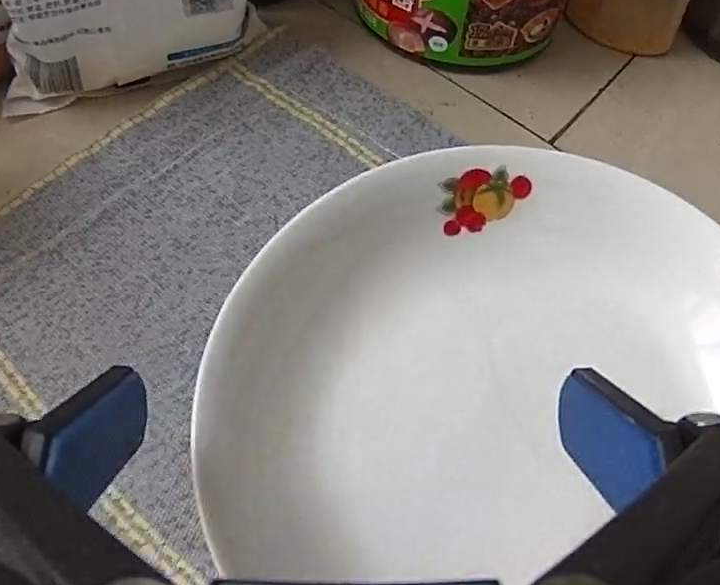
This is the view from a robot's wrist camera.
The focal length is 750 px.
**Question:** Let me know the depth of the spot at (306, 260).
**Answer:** It's about 21.1 centimeters away.

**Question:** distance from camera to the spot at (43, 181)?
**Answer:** I'd say 25.2 centimeters.

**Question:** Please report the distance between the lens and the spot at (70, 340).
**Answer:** The camera is 22.2 centimeters from the spot at (70, 340).

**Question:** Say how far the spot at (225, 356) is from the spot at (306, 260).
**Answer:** Estimated: 4.0 centimeters.

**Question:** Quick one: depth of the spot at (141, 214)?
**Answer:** It's 25.0 centimeters away.

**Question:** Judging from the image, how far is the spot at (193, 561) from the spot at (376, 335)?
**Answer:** About 8.8 centimeters apart.

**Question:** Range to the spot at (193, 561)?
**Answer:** 19.0 centimeters, roughly.

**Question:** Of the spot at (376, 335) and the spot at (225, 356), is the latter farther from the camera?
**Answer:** no

